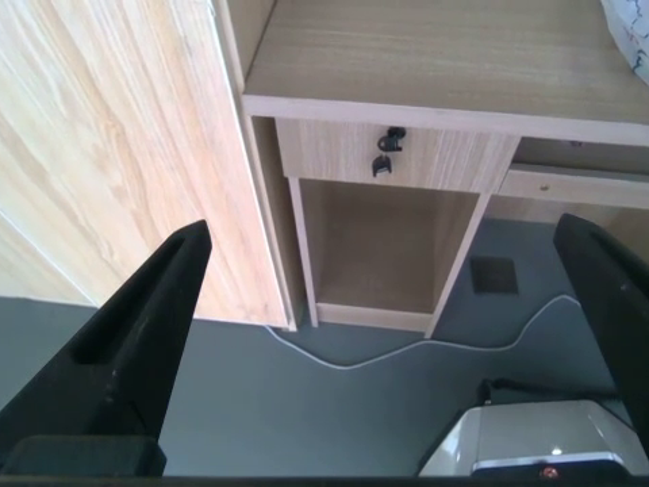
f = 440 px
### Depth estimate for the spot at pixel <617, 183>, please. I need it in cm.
56.3 cm

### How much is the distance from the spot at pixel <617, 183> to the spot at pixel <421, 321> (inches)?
21.6 in

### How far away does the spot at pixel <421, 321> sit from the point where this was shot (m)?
1.025 m

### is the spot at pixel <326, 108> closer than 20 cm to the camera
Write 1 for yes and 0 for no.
0

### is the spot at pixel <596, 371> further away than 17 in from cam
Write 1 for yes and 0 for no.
1

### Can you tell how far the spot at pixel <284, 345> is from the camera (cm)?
109.4 cm

